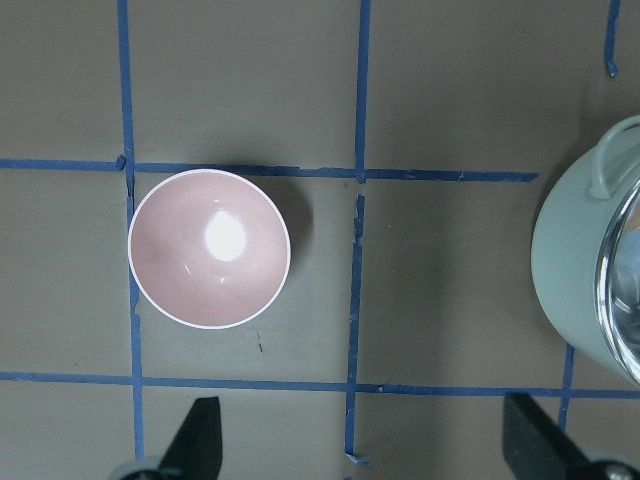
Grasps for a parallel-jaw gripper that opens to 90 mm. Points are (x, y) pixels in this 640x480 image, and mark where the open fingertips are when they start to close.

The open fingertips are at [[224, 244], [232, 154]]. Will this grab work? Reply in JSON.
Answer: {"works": true}

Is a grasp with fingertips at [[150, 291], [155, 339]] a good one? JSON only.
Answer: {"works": false, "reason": "finger_hits_object"}

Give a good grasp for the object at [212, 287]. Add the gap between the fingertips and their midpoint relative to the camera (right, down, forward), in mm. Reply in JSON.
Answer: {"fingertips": [[163, 173], [214, 239]], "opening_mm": 79, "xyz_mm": [-132, -32, 451]}

